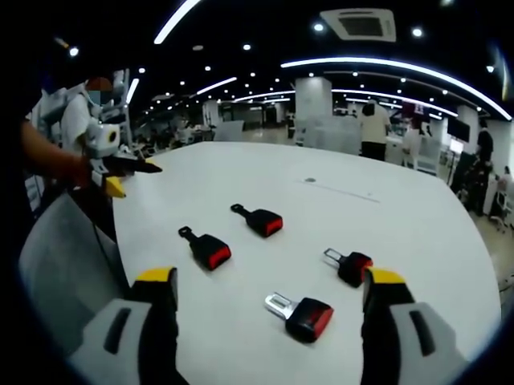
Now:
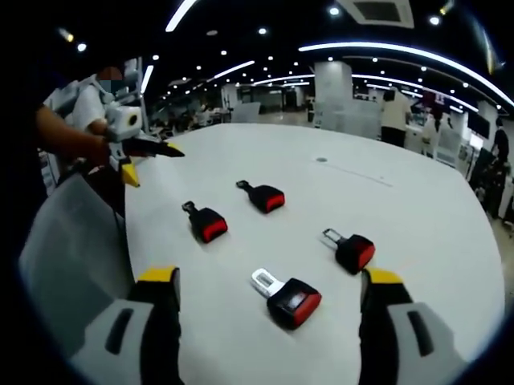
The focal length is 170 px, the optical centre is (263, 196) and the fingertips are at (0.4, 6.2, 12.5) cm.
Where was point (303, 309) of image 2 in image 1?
[320, 323]
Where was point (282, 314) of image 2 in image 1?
[302, 330]
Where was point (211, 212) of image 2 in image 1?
[212, 238]
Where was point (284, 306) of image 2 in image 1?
[305, 323]
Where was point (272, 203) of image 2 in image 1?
[271, 227]
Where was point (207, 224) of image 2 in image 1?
[211, 252]
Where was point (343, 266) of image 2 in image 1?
[346, 282]
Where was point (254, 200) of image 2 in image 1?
[252, 224]
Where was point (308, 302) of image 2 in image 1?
[324, 317]
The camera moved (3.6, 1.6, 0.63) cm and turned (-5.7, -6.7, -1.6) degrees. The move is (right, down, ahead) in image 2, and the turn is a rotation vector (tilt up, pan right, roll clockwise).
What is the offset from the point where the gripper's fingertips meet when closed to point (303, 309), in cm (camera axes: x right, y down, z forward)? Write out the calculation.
Same point in image 1: (320, 323)
Lens distortion: too large to triangulate
Depth by eye ~ 13.8 cm
Right of the camera ~ 3.9 cm
Down from the camera ~ 11.2 cm
From the fingertips = (right, down, depth) - fingertips = (3.9, 11.2, 13.8) - (0.4, 6.2, 12.5) = (3.5, 5.0, 1.3) cm
Would closing now pinch that exact spot? no
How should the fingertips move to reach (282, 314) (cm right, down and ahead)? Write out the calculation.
Same point in image 1: (302, 330)
Lens distortion: too large to triangulate
Depth by eye ~ 13.9 cm
Right of the camera ~ 1.9 cm
Down from the camera ~ 11.8 cm
From the fingertips = (right, down, depth) - fingertips = (1.9, 11.8, 13.9) - (0.4, 6.2, 12.5) = (1.5, 5.6, 1.4) cm
Would closing now pinch that exact spot? no
